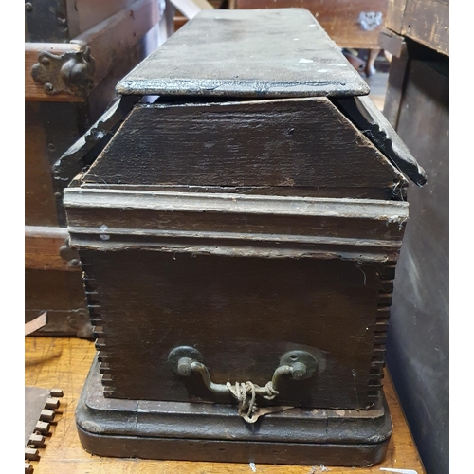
Where along the depth axis is the coffin-top wooden case located at (242, 247), counting from the camera?
(a) 30 inches
(b) 14 inches
(c) 21 inches
(c)
What depth would a depth sensor at the camera report for the knotted string located at (249, 398)?
(a) 47 inches
(b) 96 inches
(c) 198 inches
(d) 23 inches
(d)
camera to the surface at (282, 208) distance pls
(a) 41 inches
(b) 10 inches
(c) 5 inches
(d) 20 inches
(d)
How far is the case lid located at (247, 58) from me, looking through this camera?
(a) 74 inches
(b) 41 inches
(c) 22 inches
(c)
the depth at the case base plinth located at (229, 432)?
(a) 85 inches
(b) 44 inches
(c) 23 inches
(c)
Depth to the brass hardware located at (244, 390), please.
(a) 23 inches
(b) 7 inches
(c) 40 inches
(d) 13 inches
(a)
Depth of the surface at (155, 113) from the viewer?
(a) 31 inches
(b) 20 inches
(b)
